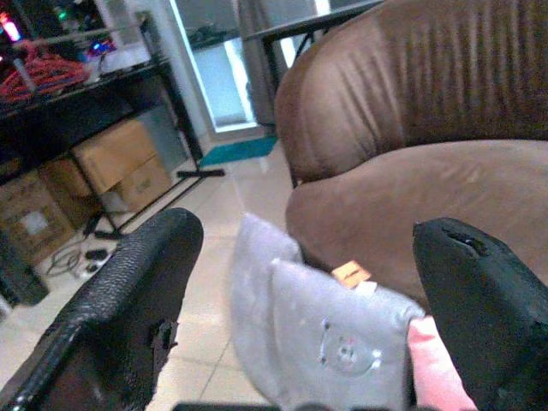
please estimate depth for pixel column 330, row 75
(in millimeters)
828
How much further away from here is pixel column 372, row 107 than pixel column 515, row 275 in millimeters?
799
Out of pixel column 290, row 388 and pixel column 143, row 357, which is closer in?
pixel column 143, row 357
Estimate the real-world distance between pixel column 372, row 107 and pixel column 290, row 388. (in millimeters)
660
